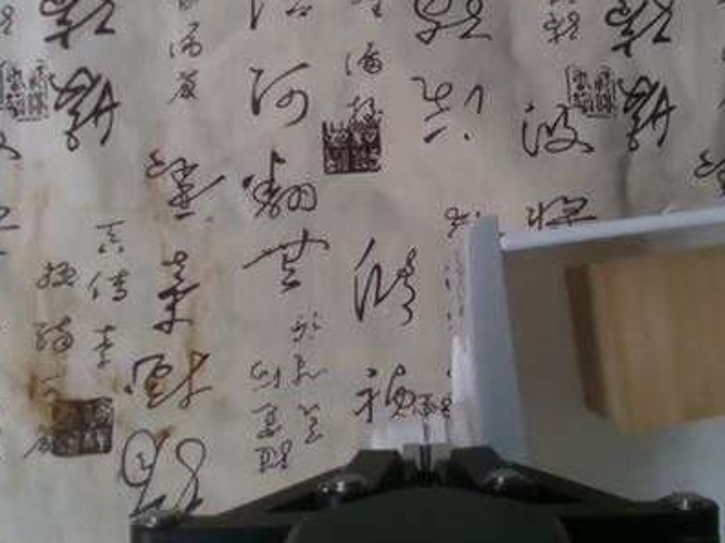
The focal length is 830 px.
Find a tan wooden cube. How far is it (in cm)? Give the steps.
Location: (669, 309)
Endpoints: (661, 253), (689, 420)
Span in pixels = √((689 − 661)² + (420 − 253)²) = 169 px
Physical span ≈ 6.0 cm
Depth = focal length × physical span ÷ span in pixels = 830 × 6.0 ÷ 169 = 29.5 cm
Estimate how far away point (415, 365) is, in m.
0.444
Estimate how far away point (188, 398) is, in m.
0.434
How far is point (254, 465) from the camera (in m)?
0.435
